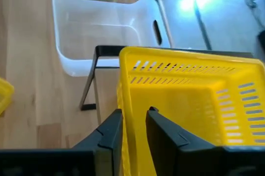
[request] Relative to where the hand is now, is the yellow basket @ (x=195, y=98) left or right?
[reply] right
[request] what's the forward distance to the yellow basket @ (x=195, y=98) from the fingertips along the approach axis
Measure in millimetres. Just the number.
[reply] 77
